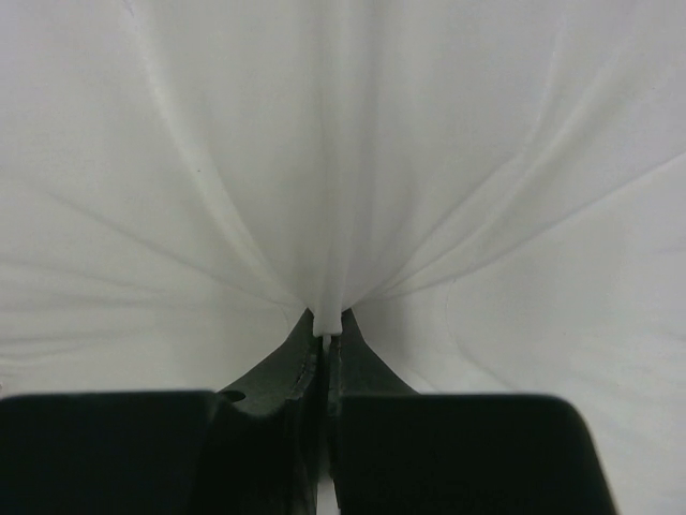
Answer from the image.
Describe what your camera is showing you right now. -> A pale, whitish sheet of fabric fills most of the view, with creases fanning out from a point near the lower middle. Dark gripper jaws come up from the bottom edge, and their tips meet at the point where the cloth is bunched.
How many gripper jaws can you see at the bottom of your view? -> I can see two gripper jaws.
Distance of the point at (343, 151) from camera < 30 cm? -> Yes
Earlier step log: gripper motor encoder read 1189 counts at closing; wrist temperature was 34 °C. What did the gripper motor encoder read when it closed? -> 1189 counts
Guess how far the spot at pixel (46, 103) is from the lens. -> 14.4 cm
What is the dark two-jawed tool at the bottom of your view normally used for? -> Grasping and holding things
